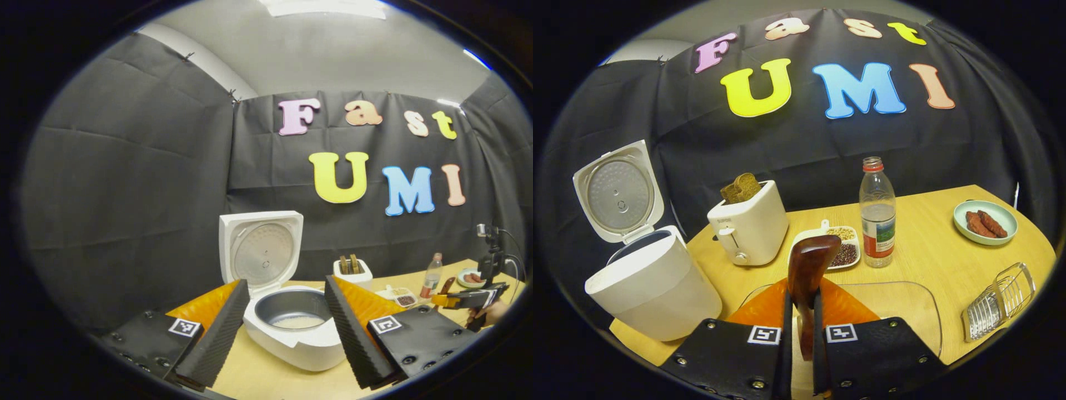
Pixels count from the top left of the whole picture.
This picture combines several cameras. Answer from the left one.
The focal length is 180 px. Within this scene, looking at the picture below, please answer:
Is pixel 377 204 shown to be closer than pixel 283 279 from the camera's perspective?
No

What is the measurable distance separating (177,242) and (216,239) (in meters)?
0.29

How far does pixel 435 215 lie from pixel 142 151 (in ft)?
5.31

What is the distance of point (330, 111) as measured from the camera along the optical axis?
1029 mm

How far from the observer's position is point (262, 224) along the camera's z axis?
441 millimetres

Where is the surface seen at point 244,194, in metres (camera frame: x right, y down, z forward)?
(-0.137, -0.037, 1.094)

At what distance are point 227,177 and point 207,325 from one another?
113.1 cm

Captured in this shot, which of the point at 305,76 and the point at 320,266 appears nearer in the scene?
the point at 320,266

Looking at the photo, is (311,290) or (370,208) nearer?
(311,290)

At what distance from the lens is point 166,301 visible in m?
0.60

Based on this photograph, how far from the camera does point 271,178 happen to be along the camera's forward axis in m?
1.06

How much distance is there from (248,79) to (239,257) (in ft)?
10.57

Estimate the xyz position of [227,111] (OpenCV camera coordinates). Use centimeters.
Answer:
(-31.7, -76.6, 118.3)

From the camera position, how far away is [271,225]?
18.00 inches

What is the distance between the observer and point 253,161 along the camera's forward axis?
3.677 feet

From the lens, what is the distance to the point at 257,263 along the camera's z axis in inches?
17.80

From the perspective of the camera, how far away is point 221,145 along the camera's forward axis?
1112mm
